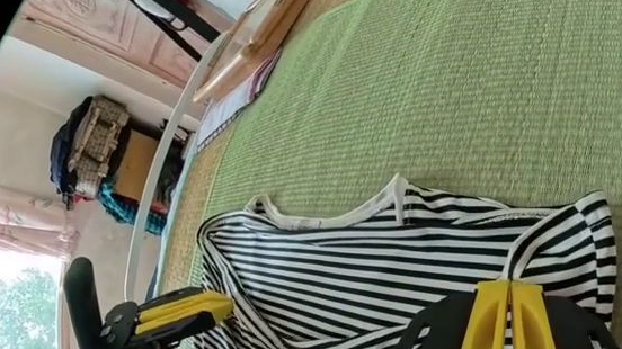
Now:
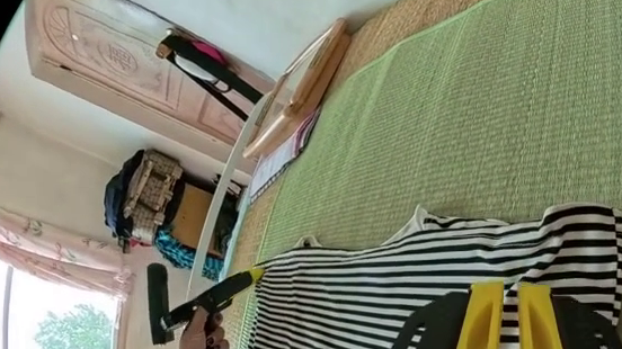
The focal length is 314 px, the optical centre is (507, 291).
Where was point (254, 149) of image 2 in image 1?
[205, 92]
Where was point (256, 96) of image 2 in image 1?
[212, 34]
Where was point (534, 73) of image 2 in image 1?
[542, 38]
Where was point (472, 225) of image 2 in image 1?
[463, 204]
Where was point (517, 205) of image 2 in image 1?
[517, 185]
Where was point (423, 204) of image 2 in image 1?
[402, 171]
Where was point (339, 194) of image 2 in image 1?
[299, 149]
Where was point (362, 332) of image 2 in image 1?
[327, 313]
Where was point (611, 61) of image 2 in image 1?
out of view
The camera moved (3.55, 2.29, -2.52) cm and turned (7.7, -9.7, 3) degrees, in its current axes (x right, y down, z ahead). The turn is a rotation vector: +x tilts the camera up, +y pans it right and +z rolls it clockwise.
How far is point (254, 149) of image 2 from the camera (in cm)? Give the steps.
In image 1: (205, 92)
Lens distortion: too large to triangulate
Estimated depth ~ 67.2 cm
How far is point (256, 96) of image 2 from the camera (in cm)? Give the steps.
In image 1: (212, 34)
Lens distortion: too large to triangulate
Estimated depth ~ 83.7 cm
